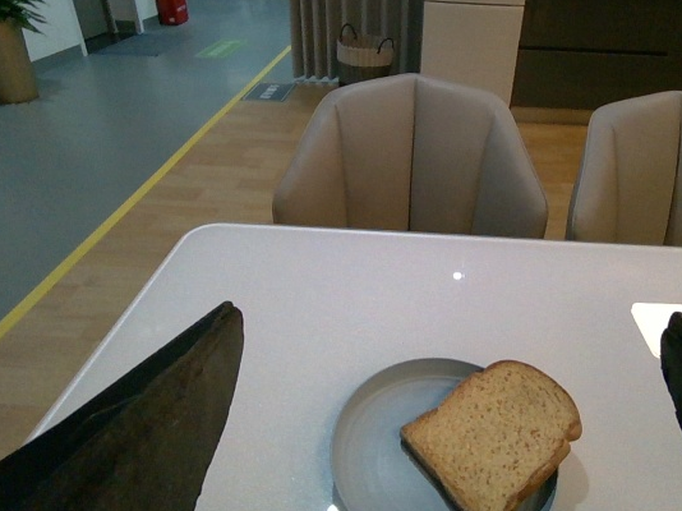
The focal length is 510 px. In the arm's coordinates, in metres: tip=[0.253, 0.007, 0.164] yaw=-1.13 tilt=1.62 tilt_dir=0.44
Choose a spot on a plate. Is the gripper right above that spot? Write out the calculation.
Plate: at (376, 478)
Spot straight below the gripper: below the picture
Offset right in the picture ~ -0.020 m
Offset up in the picture ~ 0.206 m
Picture right, in the arm's axes = (cos(yaw), sin(yaw)) = (cos(-1.13), sin(-1.13)) = (0.427, -0.904)
Picture up, in the arm's axes = (-sin(yaw), cos(yaw)) = (0.904, 0.427)
Move = offset right * picture right + offset up * picture up = -0.020 * (0.427, -0.904) + 0.206 * (0.904, 0.427) = (0.178, 0.106) m
Goal = tip + move = (0.253, 0.007) + (0.178, 0.106) = (0.431, 0.113) m
Distance to move = sqrt(0.178**2 + 0.106**2) = 0.207 m
Lined up (within 0.02 m)? 0.207 >= 0.02, so no
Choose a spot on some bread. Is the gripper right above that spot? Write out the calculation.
Bread: at (493, 442)
Spot straight below the gripper: below the picture
Offset right in the picture ~ 0.081 m
Offset up in the picture ~ 0.221 m
Picture right, in the arm's axes = (cos(yaw), sin(yaw)) = (cos(-1.13), sin(-1.13)) = (0.427, -0.904)
Picture up, in the arm's axes = (-sin(yaw), cos(yaw)) = (0.904, 0.427)
Move = offset right * picture right + offset up * picture up = 0.081 * (0.427, -0.904) + 0.221 * (0.904, 0.427) = (0.234, 0.021) m
Goal = tip + move = (0.253, 0.007) + (0.234, 0.021) = (0.487, 0.028) m
Distance to move = sqrt(0.234**2 + 0.021**2) = 0.235 m
Lined up (within 0.02 m)? 0.235 >= 0.02, so no
